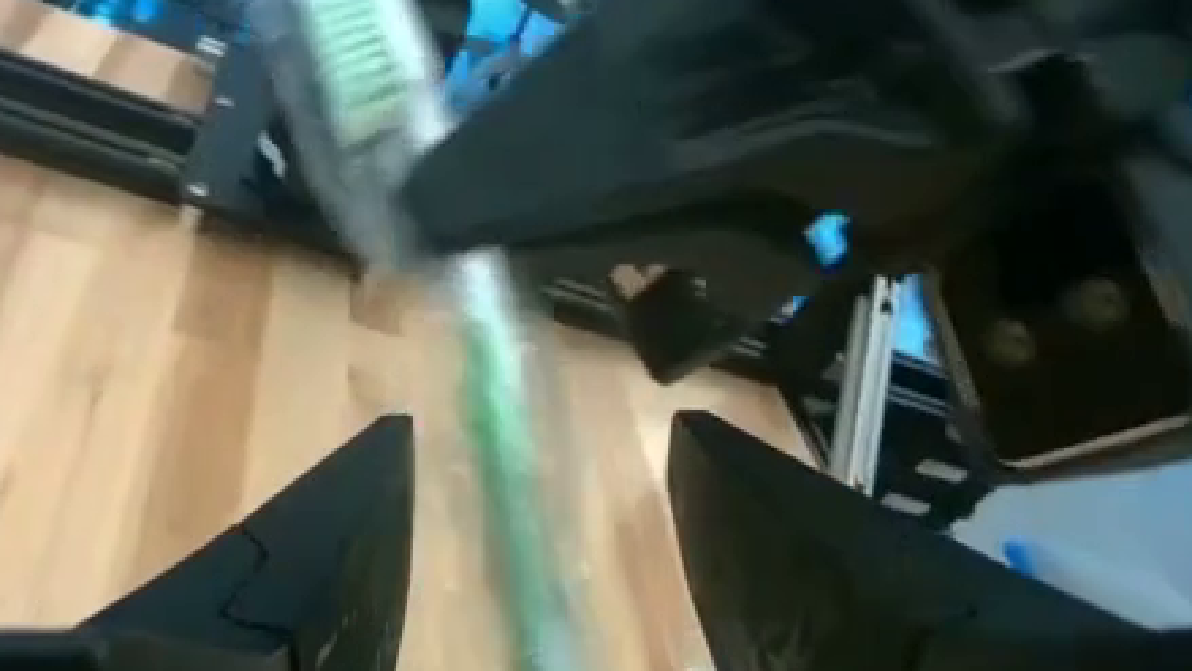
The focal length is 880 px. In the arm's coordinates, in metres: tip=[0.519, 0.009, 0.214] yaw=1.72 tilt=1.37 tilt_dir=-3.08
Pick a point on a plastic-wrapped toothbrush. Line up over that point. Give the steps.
Plastic-wrapped toothbrush: at (332, 9)
Where the gripper would land: (524, 492)
Gap right in the image ≈ -0.044 m
Gap up in the image ≈ 0.053 m
Image right, in the arm's axes = (cos(yaw), sin(yaw)) = (cos(1.72), sin(1.72)) = (-0.149, 0.989)
Image up, in the arm's axes = (-sin(yaw), cos(yaw)) = (-0.989, -0.149)
Move = gap right * image right + gap up * image up = -0.044 * (-0.149, 0.989) + 0.053 * (-0.989, -0.149) = (-0.046, -0.051) m
New position = tip + move = (0.519, 0.009) + (-0.046, -0.051) = (0.473, -0.042) m
Distance to move = sqrt((-0.046)^2 + (-0.051)^2) = 0.069 m
Lined up before moving (within 0.02 m)? 0.069 >= 0.02, so no
